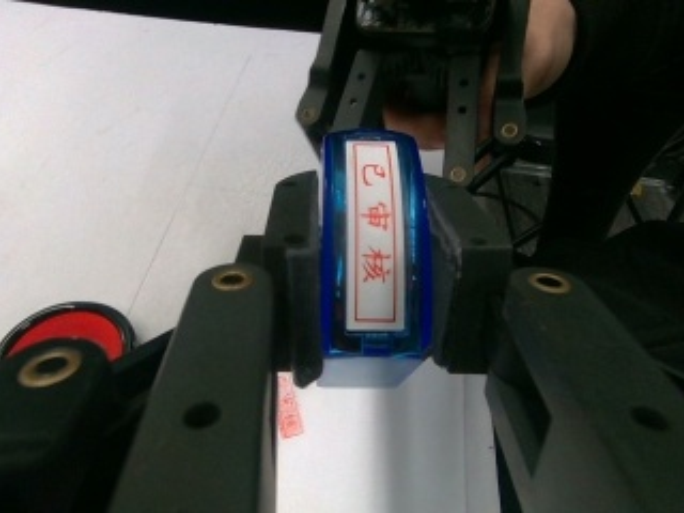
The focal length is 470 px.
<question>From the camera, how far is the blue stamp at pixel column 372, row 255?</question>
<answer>98 millimeters</answer>
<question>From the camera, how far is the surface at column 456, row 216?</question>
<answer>95 millimeters</answer>
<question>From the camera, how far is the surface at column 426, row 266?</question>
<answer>99 millimeters</answer>
